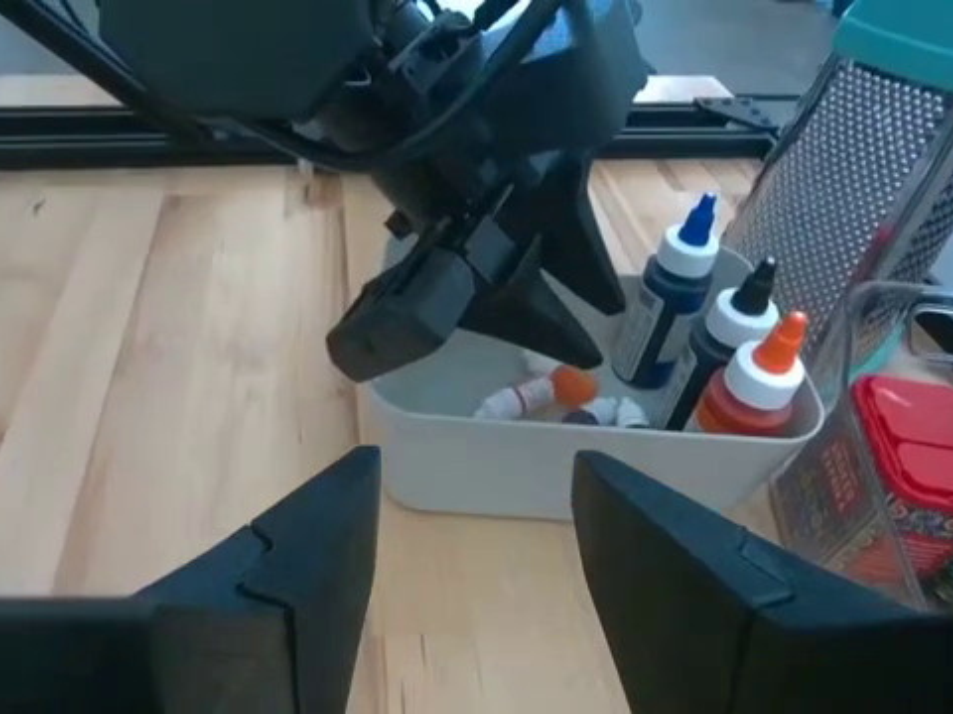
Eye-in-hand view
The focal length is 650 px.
Q1. what's the forward distance to the small vial at <568, 387> from the fingertips along the approach axis
(Unit: inches)
A1. roughly 9.3 inches

Q2. Am I closer to the grater at <904, 125> or to the blue-capped teal vial at <666, 300>?
A2. the blue-capped teal vial

Q3. Is the small vial at <568, 387> left or right of the gripper, and by how much? (Unit: inches)
A3. 2.6 inches right

